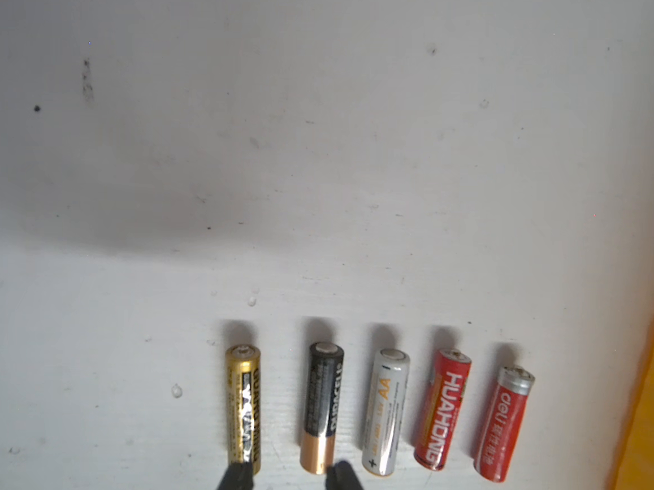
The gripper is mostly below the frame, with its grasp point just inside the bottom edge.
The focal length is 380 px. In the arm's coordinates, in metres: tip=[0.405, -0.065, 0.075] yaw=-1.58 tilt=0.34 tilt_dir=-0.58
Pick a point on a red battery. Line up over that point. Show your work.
Red battery: pixel (450, 361)
Where the gripper would land: (265, 367)
Error right in the picture ~ 0.074 m
Error up in the picture ~ 0.002 m
Picture right, in the arm's axes = (cos(yaw), sin(yaw)) = (cos(-1.58), sin(-1.58)) = (-0.009, -1.000)
Picture up, in the arm's axes = (-sin(yaw), cos(yaw)) = (1.000, -0.009)
Move = error right * picture right + error up * picture up = 0.074 * (-0.009, -1.000) + 0.002 * (1.000, -0.009) = (0.001, -0.074) m
New position = tip + move = (0.405, -0.065) + (0.001, -0.074) = (0.406, -0.139) m
Distance to move = sqrt(0.001**2 + (-0.074)**2) = 0.074 m
Lined up before the move (within 0.02 m)? 0.074 >= 0.02, so no
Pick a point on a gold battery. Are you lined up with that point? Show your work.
Gold battery: pixel (242, 356)
Where the gripper would land: (265, 367)
Error right in the picture ~ -0.010 m
Error up in the picture ~ 0.010 m
Picture right, in the arm's axes = (cos(yaw), sin(yaw)) = (cos(-1.58), sin(-1.58)) = (-0.009, -1.000)
Picture up, in the arm's axes = (-sin(yaw), cos(yaw)) = (1.000, -0.009)
Move = error right * picture right + error up * picture up = -0.010 * (-0.009, -1.000) + 0.010 * (1.000, -0.009) = (0.010, 0.010) m
New position = tip + move = (0.405, -0.065) + (0.010, 0.010) = (0.415, -0.055) m
Distance to move = sqrt(0.010**2 + 0.010**2) = 0.014 m
Lined up (within 0.02 m)? 0.014 < 0.02, so yes
